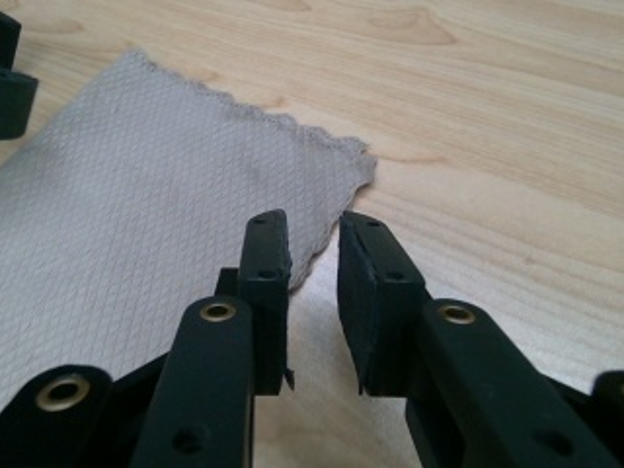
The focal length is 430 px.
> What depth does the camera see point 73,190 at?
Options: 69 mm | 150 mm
150 mm
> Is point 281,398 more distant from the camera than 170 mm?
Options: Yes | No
No
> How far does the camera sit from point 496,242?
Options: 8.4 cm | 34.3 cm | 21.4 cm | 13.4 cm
13.4 cm
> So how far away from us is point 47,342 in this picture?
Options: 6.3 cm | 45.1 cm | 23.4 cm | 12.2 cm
12.2 cm
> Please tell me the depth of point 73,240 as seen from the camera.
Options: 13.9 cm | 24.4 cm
13.9 cm
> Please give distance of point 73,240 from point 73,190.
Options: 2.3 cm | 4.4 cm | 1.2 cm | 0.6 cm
2.3 cm
